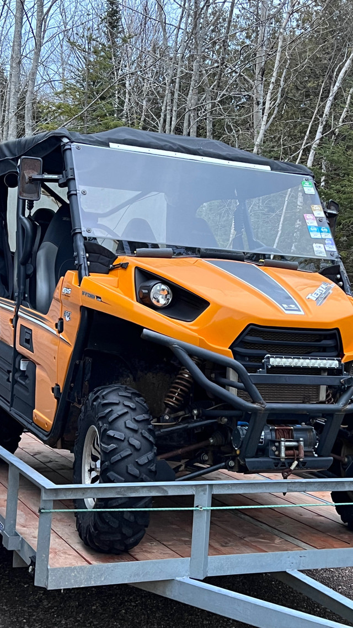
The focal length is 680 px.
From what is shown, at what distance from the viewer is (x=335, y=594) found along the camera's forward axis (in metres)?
3.35

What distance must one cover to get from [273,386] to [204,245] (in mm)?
1145

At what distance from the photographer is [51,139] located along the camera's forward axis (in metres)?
4.74

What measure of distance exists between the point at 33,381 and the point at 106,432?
4.64 ft

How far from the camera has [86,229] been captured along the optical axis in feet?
14.0

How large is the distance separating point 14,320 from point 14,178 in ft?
4.13

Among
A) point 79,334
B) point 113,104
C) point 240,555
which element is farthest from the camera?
point 113,104

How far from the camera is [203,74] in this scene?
16531mm

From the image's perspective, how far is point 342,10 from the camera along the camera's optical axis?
19.2 m

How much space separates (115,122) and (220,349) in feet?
39.5

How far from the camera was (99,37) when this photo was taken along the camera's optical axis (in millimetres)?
17922

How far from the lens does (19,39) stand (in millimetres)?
13719

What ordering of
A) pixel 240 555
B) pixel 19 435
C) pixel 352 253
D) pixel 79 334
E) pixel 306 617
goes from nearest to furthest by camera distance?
pixel 306 617 → pixel 240 555 → pixel 79 334 → pixel 19 435 → pixel 352 253

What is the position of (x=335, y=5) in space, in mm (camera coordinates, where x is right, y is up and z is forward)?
(4471, 8701, 19172)

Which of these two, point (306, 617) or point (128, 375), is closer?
point (306, 617)

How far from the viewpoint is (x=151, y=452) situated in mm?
3557

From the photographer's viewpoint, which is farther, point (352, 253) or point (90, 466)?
point (352, 253)

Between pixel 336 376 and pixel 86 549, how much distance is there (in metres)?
1.65

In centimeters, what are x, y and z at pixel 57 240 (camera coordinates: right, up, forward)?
(-92, 57, 522)

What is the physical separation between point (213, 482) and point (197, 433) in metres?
0.96

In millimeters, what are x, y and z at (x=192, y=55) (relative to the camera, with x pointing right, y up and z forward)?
(378, 6006, 15805)

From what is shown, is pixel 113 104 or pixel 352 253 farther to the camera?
pixel 113 104

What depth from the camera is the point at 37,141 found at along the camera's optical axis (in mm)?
4918
